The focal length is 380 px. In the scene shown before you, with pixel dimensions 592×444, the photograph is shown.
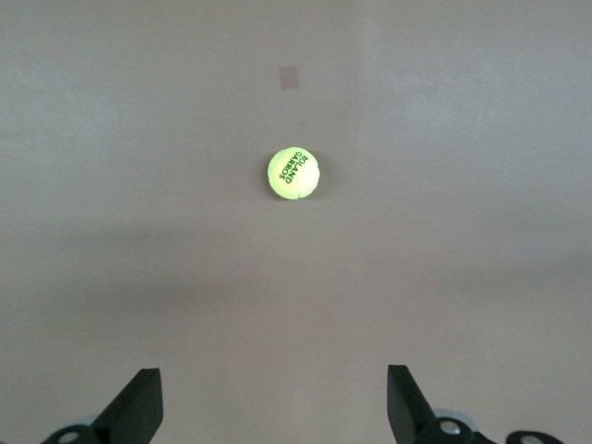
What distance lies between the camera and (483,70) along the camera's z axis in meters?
0.52

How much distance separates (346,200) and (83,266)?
1.299 feet

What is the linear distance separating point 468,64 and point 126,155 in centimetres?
48.7

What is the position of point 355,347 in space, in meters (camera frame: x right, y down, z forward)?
(0.093, 0.195, 0.587)

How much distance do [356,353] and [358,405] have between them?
9.0cm

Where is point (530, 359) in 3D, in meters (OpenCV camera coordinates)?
(0.374, 0.220, 0.596)

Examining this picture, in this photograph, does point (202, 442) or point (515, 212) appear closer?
point (515, 212)

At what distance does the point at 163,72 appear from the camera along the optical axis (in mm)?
517

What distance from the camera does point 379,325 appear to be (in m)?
0.58

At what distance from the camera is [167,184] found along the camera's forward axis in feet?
1.78

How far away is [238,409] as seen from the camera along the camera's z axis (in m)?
0.60

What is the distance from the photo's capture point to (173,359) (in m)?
0.58

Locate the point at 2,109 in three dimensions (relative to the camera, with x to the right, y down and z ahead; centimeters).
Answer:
(-39.6, -15.2, 52.1)

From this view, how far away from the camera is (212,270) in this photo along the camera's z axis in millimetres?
563

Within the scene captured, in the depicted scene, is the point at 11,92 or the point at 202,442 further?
the point at 202,442

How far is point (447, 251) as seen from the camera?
56.5 cm

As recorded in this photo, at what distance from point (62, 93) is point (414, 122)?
48.2 cm

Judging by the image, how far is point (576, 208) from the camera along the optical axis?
55.7 centimetres

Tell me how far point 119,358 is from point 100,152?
311 mm

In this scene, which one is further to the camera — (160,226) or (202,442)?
(202,442)

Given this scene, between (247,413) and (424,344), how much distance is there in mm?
302
